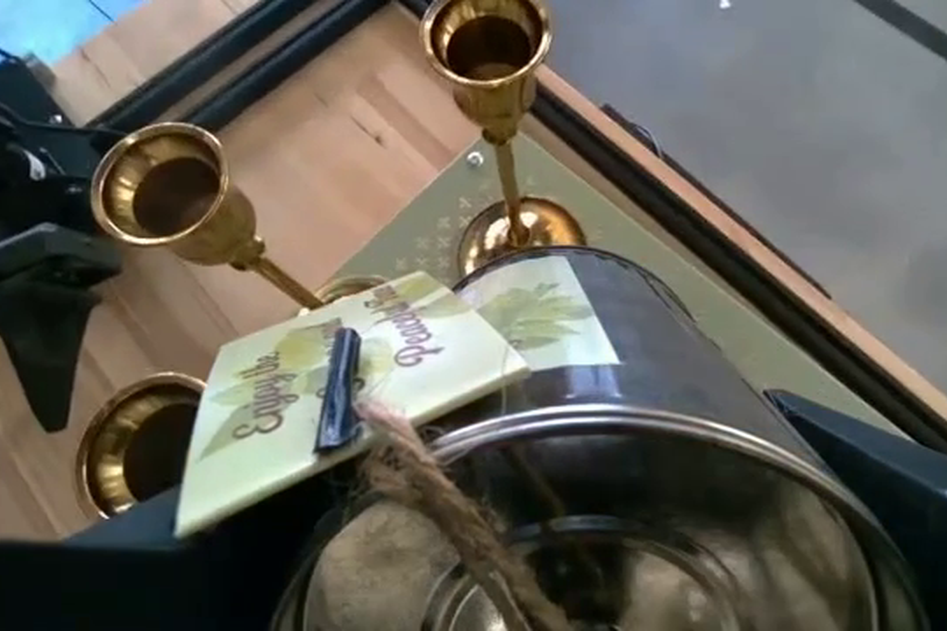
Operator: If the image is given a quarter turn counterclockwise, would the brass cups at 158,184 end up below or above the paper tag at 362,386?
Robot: below
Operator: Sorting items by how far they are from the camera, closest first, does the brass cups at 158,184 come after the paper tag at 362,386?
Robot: yes
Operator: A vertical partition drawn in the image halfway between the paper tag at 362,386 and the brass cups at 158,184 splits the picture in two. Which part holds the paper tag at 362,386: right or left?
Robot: right
